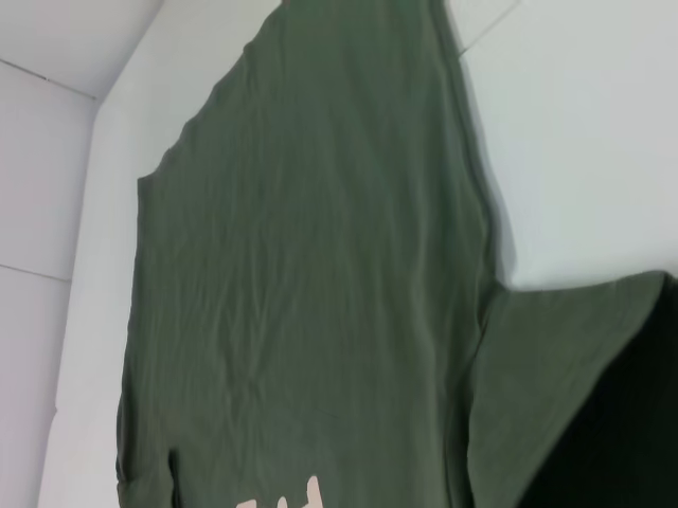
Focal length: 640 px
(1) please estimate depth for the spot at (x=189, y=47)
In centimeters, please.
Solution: About 87.9 centimetres.
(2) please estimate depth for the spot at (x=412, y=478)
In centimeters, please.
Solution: About 34.2 centimetres.
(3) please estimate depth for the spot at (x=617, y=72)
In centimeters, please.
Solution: About 30.9 centimetres.
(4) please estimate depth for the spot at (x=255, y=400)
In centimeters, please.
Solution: About 49.4 centimetres.
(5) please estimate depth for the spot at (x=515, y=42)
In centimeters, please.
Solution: About 37.1 centimetres.
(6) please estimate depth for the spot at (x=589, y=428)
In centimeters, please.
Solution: About 27.0 centimetres.
